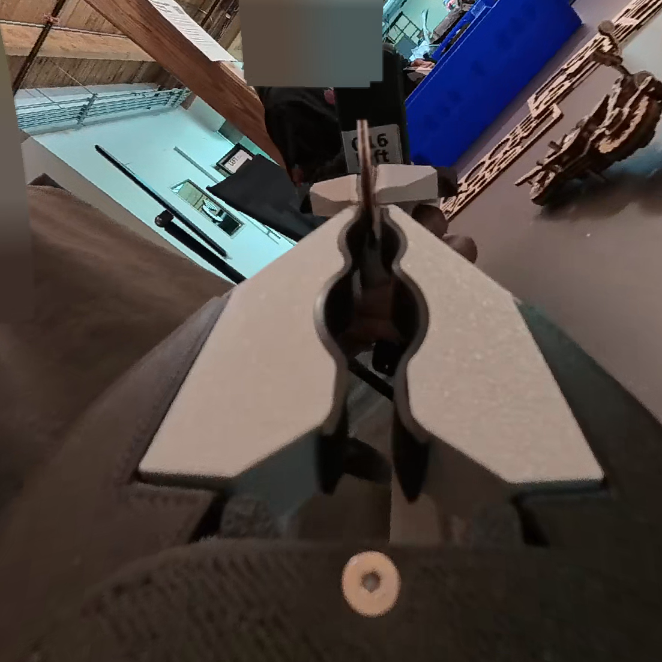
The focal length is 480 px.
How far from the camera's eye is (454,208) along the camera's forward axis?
49.5 cm

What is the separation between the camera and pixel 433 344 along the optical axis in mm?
85

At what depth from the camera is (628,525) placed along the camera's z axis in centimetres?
6.1

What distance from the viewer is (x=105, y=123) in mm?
4921

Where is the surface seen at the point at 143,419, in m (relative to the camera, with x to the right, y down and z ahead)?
(-0.027, 0.012, 0.077)

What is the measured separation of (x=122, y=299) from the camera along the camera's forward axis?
0.333 meters

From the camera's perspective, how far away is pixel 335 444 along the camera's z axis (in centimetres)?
7.5

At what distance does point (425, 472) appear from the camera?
7.7 cm

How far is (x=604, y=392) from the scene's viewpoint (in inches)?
2.95

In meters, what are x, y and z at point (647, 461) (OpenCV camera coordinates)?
(0.044, 0.017, 0.066)

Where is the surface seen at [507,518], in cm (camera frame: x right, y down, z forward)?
(2.2, 2.2, 6.2)

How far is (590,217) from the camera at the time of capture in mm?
259
